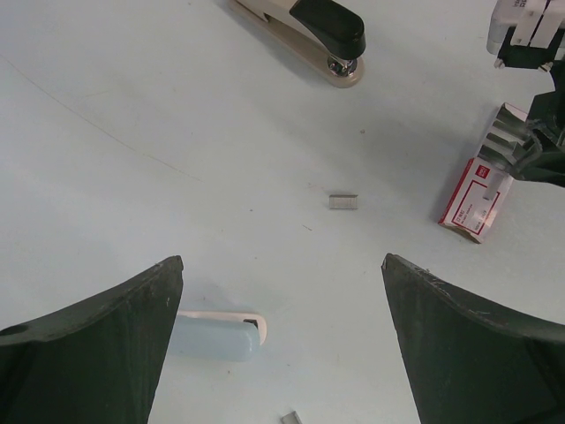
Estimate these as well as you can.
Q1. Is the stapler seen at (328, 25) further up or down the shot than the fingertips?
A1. In the shot, the stapler seen at (328, 25) appears further up.

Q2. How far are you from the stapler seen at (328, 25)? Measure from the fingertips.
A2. Something like 214 mm.

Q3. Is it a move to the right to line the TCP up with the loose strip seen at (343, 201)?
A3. yes

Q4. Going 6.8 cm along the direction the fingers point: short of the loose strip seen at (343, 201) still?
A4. yes

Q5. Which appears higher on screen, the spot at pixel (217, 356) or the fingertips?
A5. The fingertips are higher in the shot.

